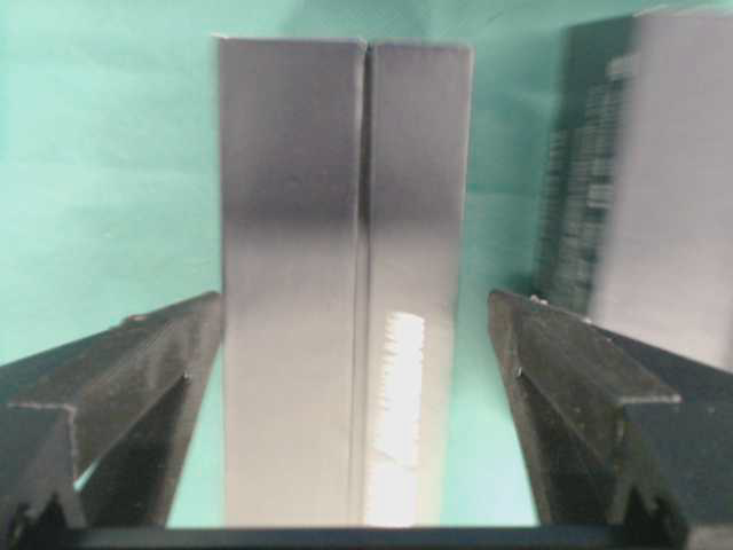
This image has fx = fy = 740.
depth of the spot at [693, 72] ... 16cm
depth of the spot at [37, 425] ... 9cm
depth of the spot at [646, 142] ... 16cm
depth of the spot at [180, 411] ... 13cm
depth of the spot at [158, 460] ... 12cm
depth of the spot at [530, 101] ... 24cm
